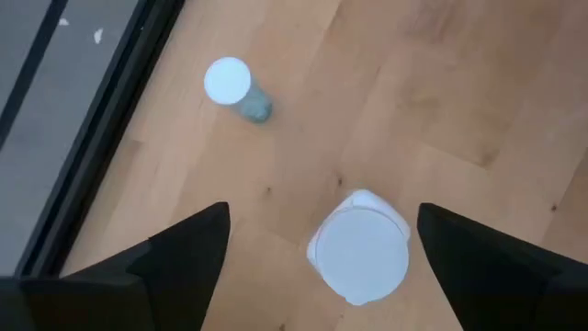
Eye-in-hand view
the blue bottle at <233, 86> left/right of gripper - Left.
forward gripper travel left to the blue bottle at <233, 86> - 68 millimetres.
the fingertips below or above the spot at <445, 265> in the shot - Above.
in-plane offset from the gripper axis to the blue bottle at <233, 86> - Left: 44 millimetres, up: 42 millimetres.
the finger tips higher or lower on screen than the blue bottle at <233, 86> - Lower.
